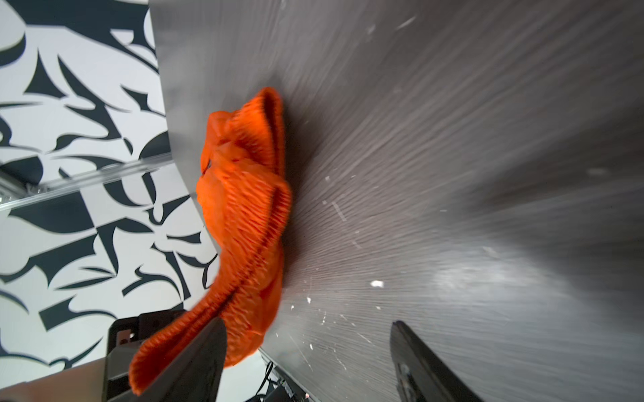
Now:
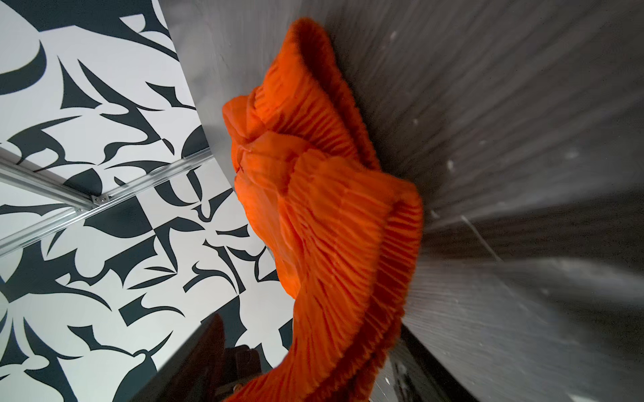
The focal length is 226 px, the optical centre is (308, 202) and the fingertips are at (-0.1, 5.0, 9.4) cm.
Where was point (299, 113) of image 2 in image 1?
[252, 134]
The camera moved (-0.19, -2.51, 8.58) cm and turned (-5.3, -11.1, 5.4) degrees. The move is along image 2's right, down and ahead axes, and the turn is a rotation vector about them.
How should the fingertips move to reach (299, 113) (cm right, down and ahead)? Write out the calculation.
Same point in image 1: (252, 134)
Lens distortion: small, but non-square pixels can throw off triangulation
Depth ≈ 8.8 cm
Right of the camera ≈ -0.4 cm
Down from the camera ≈ -3.3 cm
Offset = (right, down, depth) − fingertips = (-0.4, -3.3, 8.8) − (-0.1, 5.0, 9.4) = (-0.3, -8.3, -0.6) cm
Between the fingers? no
